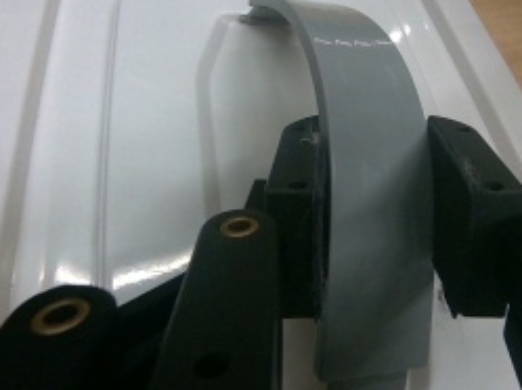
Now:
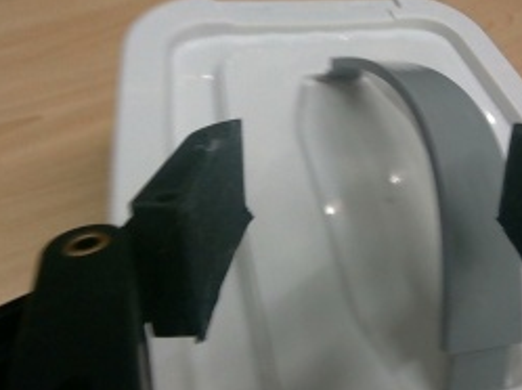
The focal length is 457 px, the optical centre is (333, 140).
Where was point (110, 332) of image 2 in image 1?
on the gripper
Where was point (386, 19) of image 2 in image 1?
moved
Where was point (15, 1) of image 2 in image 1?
out of view
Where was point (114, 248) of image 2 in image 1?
on the gripper
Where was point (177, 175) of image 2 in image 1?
on the gripper
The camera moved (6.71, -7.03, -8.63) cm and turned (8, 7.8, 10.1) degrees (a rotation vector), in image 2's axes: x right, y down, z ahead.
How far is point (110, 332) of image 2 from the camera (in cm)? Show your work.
Same point in image 1: it moves with the camera, so can't triangulate
Estimated depth: about 5.1 cm
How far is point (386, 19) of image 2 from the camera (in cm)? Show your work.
Same point in image 1: it moved, so can't triangulate
Estimated depth: about 22.3 cm
